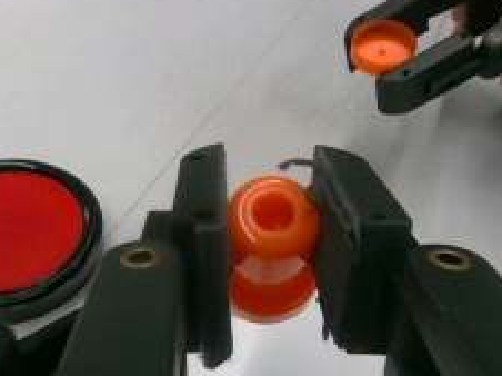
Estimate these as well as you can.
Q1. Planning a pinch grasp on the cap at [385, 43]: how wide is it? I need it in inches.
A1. 1 in

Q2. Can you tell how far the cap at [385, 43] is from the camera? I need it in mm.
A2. 206 mm

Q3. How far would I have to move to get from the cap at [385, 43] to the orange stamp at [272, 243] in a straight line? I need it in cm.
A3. 15 cm

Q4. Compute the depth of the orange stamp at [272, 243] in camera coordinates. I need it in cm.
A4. 10 cm

